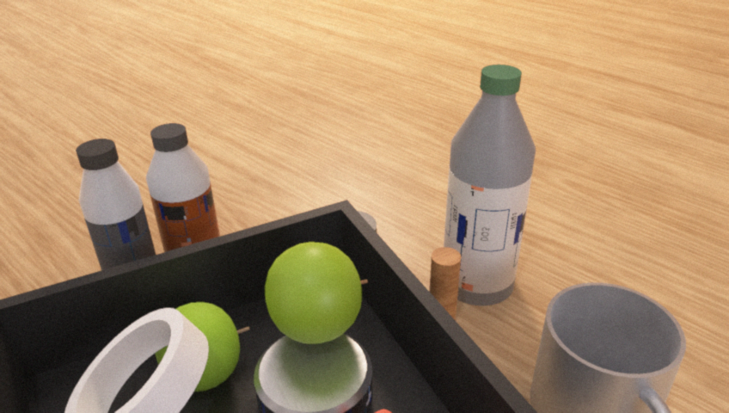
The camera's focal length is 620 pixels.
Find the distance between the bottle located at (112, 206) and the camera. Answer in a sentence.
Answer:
As far as I can tell, the bottle located at (112, 206) is 19.9 inches from the camera.
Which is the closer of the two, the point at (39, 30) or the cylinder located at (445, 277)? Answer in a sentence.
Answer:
Between the point at (39, 30) and the cylinder located at (445, 277), the one that comes first in depth is the cylinder located at (445, 277).
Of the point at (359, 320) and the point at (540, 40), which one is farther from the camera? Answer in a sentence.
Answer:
Given the point at (540, 40) and the point at (359, 320), the farther one from the lens is the point at (540, 40).
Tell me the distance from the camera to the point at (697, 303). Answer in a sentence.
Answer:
Measured from the camera, the point at (697, 303) is 21.6 inches away.
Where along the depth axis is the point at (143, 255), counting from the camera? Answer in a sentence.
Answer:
From where the picture was taken, the point at (143, 255) is about 21.4 inches away.
